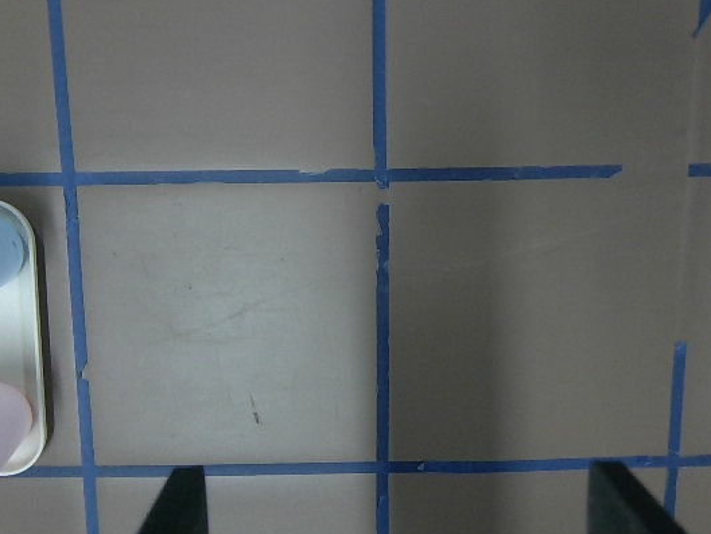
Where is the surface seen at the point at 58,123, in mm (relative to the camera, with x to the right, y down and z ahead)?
(-225, -109, 467)

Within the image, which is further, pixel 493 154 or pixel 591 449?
pixel 591 449

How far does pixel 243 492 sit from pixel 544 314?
0.938 ft

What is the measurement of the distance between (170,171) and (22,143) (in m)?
0.114

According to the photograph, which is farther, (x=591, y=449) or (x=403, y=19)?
(x=591, y=449)

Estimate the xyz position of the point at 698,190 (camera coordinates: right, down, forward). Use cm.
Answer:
(26.6, -5.9, 48.7)

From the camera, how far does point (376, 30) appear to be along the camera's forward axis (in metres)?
0.461

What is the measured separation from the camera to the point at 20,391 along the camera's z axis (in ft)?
1.633

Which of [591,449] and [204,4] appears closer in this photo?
[204,4]

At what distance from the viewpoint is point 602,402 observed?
0.514 m

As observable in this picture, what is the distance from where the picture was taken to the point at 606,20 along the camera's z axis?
46.4 centimetres

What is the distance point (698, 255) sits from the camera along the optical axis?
19.52 inches

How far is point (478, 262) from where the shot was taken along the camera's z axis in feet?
1.614

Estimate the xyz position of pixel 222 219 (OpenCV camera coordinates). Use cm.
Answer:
(-10.3, -3.7, 48.2)

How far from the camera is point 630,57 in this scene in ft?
1.539

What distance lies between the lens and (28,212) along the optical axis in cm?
47.7

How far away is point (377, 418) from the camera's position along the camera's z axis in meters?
0.512

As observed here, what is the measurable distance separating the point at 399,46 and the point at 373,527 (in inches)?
15.27

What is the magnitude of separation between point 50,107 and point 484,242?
0.346 meters

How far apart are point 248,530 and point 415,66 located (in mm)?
398

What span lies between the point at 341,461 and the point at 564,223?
0.862 feet
